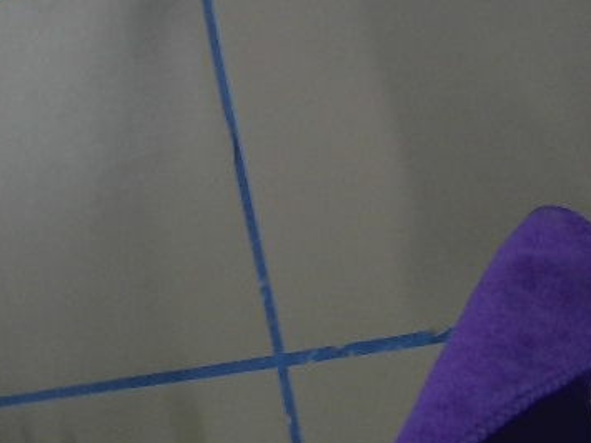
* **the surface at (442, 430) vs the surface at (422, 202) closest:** surface at (442, 430)
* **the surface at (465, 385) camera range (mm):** 199
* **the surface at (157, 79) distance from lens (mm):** 666
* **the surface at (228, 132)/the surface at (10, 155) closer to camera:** surface at (228, 132)
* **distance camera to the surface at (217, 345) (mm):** 632
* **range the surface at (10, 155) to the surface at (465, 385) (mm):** 671
